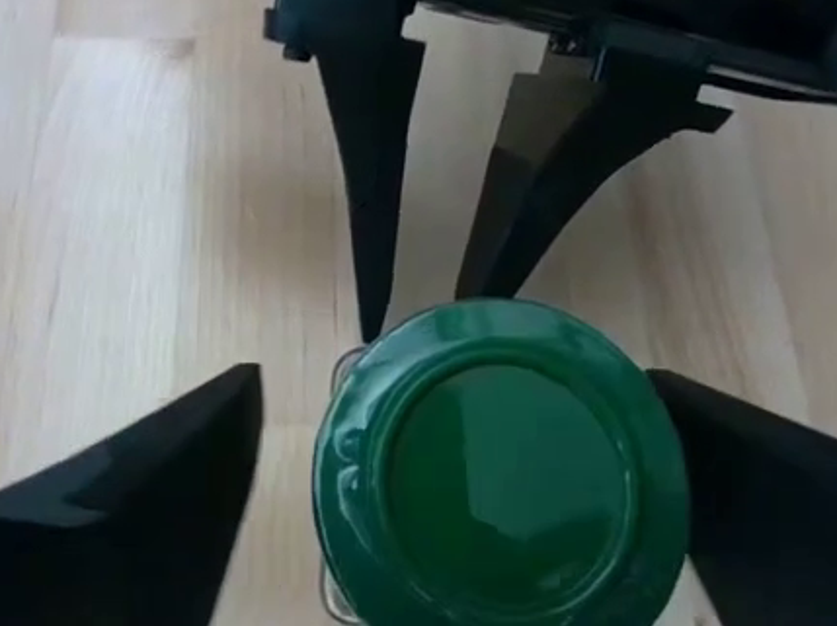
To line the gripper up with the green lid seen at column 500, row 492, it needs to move 0.4 centimetres right.
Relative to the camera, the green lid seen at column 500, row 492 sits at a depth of 7.2 centimetres.
